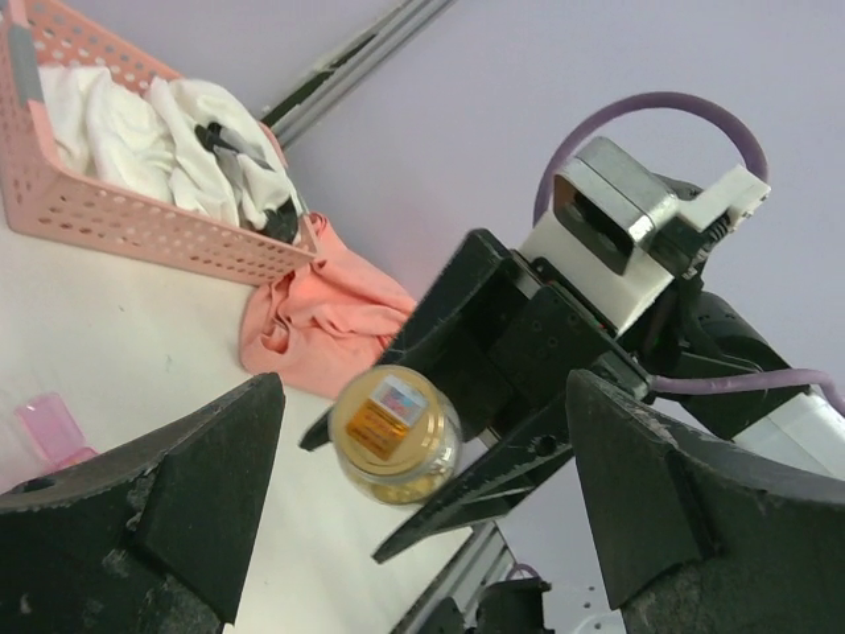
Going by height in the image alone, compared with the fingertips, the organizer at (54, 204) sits higher.
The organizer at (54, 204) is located 14.7 in from the end effector's fingertips.
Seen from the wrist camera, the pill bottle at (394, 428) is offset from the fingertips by 0.4 in to the left.
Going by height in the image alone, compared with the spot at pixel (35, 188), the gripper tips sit lower.
